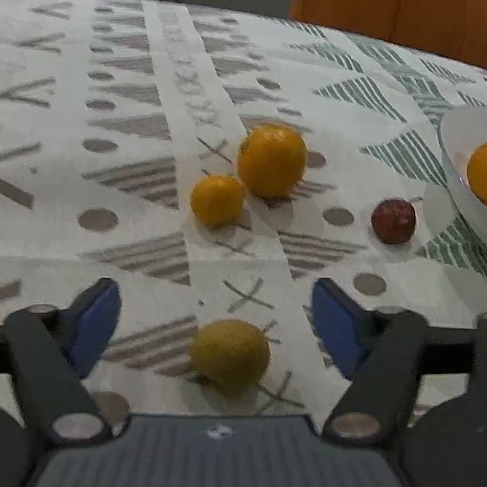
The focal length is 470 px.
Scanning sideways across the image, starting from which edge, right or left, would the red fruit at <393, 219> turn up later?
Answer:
left
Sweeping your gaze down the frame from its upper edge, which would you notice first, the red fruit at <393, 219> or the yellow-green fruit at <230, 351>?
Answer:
the red fruit
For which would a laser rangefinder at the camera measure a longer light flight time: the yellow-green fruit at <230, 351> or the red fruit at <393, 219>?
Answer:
the red fruit
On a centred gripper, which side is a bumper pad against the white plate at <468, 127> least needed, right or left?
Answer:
left
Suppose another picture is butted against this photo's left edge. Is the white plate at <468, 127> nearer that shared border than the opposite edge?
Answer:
no
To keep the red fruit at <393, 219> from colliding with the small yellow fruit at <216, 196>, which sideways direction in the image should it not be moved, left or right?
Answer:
left
